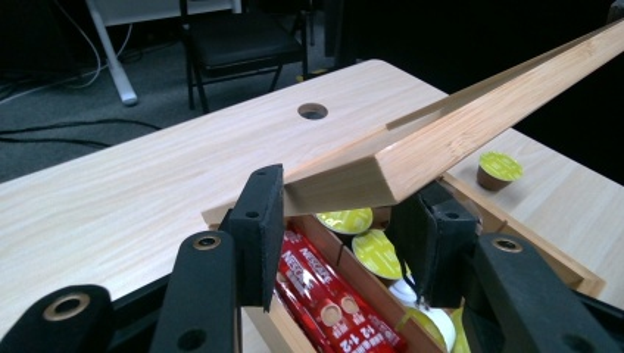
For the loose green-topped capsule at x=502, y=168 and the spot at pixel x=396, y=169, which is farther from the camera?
The loose green-topped capsule at x=502, y=168
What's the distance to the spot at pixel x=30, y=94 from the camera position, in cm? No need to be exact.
156 cm
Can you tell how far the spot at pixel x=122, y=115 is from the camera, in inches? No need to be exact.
59 in
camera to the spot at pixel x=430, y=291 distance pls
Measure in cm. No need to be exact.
8 cm
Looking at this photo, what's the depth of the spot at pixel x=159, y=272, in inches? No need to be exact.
12 in
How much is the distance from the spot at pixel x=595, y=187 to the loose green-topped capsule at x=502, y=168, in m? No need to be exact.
0.16 m
